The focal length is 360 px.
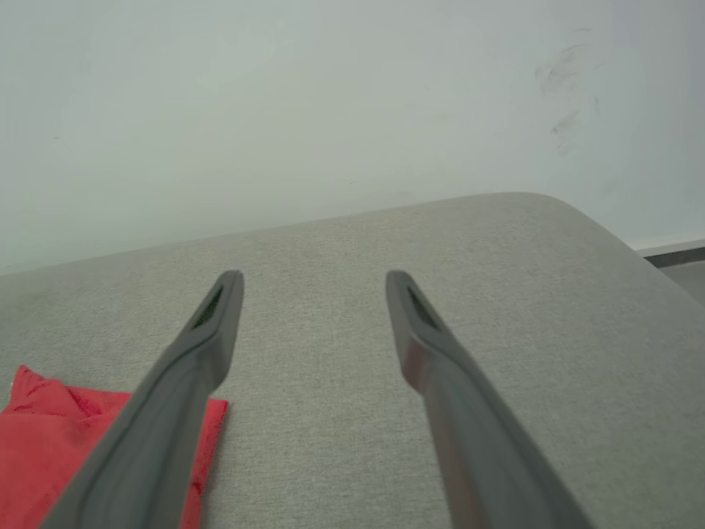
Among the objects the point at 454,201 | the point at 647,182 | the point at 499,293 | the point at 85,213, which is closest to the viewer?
the point at 499,293

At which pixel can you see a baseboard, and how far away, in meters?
(699, 242), 0.791 meters

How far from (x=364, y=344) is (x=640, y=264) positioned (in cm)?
29.2

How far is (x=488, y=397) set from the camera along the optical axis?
72mm

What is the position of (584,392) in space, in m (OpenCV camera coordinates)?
(0.162, 0.090, 0.266)

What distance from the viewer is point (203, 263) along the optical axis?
0.440m

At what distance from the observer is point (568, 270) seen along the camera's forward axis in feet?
1.215

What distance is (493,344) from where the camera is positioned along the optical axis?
0.301 m

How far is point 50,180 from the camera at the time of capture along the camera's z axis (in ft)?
1.910

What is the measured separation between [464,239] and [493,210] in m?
0.083

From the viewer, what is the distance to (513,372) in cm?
28.2

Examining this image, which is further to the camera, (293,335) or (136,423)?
(293,335)

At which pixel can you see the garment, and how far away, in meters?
(40, 447), 0.220 meters

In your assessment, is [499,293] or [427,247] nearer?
[499,293]

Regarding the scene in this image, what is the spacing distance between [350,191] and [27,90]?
0.559 m

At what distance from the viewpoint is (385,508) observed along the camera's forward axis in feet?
0.715

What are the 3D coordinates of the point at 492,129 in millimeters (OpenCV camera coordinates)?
(234, -228, 627)

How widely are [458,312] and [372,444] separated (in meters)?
0.142

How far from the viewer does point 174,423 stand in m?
0.061
